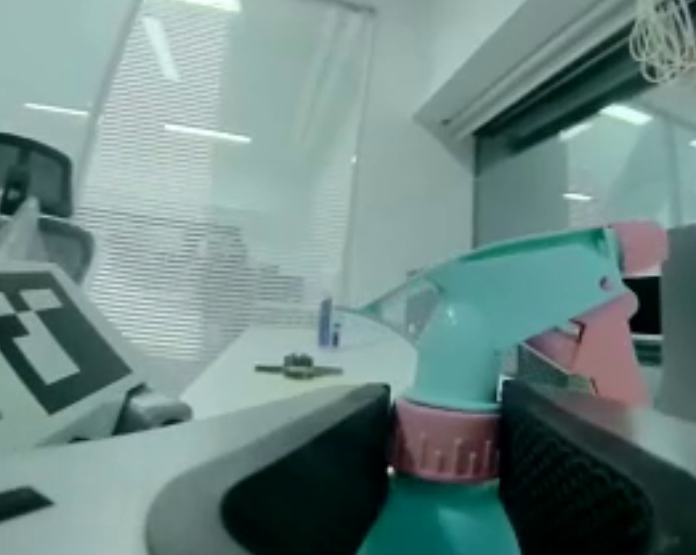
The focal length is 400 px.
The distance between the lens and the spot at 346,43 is 67.3 in.
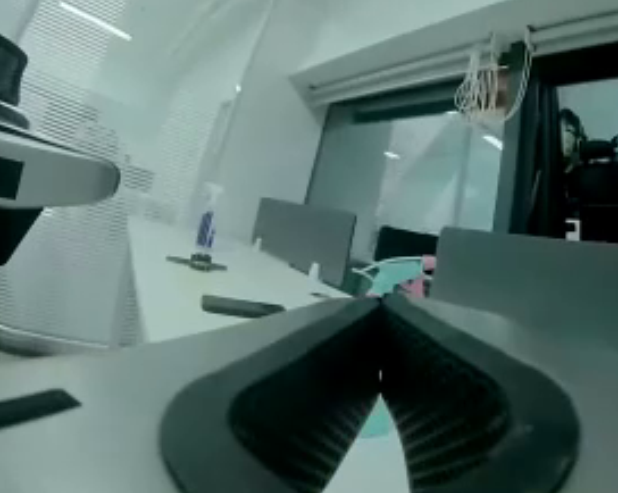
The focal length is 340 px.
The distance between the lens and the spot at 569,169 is 41.1 in.
